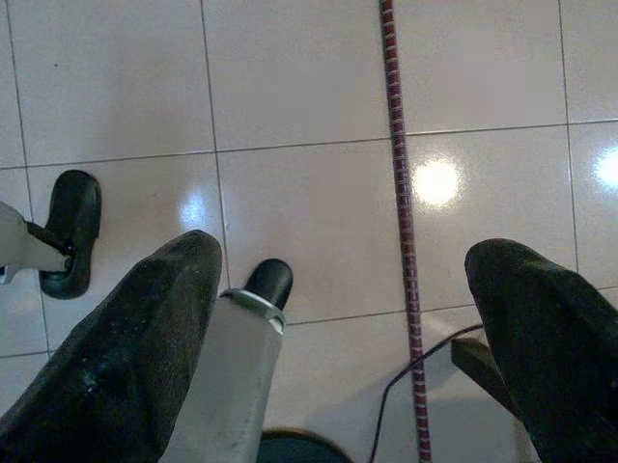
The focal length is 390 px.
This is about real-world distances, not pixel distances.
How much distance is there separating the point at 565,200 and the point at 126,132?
2.502ft

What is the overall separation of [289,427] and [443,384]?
28.0 centimetres

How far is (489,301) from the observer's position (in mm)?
90

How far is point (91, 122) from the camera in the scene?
0.609 meters

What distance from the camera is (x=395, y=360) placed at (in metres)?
0.671

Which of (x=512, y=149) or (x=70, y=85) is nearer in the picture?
(x=70, y=85)

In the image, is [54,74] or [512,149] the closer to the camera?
[54,74]

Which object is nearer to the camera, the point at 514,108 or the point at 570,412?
the point at 570,412

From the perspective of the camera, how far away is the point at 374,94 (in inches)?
25.46

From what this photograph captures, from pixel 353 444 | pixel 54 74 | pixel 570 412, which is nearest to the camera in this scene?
pixel 570 412

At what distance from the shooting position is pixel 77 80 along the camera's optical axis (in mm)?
603

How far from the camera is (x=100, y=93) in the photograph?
607 mm

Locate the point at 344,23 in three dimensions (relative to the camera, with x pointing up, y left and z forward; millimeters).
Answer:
(335, -57, 637)

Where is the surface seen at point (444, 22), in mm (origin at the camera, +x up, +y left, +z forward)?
(345, -229, 652)

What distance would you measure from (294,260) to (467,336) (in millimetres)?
331

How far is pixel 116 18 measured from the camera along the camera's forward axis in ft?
1.980

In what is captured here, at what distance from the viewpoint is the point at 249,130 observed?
631 millimetres

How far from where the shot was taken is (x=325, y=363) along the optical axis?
664 millimetres

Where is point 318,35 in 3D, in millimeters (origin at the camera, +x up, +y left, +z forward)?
(314, -14, 634)

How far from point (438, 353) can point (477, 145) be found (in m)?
0.370

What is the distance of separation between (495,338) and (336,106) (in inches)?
23.53

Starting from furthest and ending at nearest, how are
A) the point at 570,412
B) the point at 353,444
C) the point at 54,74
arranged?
1. the point at 353,444
2. the point at 54,74
3. the point at 570,412

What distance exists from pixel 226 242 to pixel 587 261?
64.8 centimetres
